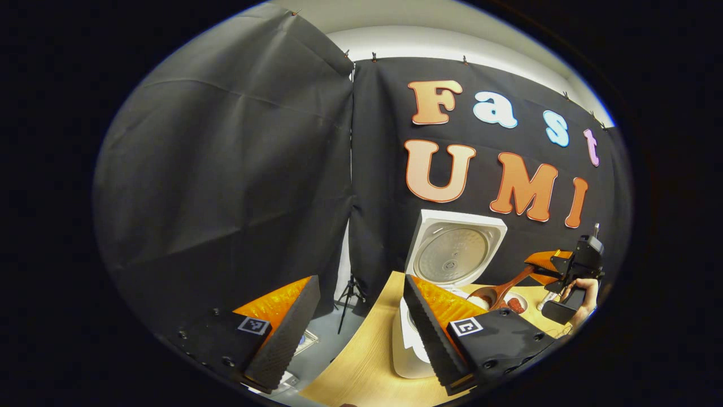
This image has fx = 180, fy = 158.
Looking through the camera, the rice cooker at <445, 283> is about 43.8 cm away.
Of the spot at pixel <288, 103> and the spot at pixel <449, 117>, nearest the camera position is the spot at pixel <288, 103>.
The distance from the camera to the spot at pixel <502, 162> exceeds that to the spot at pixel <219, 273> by 29.2 cm.
